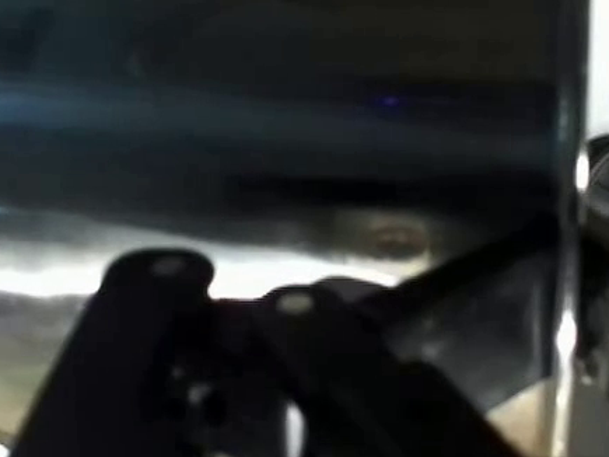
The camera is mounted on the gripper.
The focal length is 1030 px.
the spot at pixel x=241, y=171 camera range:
5.5 in
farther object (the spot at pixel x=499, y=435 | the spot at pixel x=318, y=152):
The spot at pixel x=318, y=152
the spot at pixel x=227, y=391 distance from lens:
4.4 in
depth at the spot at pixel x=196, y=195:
5.6 in
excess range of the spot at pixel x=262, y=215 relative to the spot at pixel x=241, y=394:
1.1 in
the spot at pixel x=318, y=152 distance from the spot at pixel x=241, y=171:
0.4 in
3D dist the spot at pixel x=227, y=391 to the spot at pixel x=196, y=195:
1.5 in
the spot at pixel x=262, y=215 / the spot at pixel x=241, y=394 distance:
1.4 in
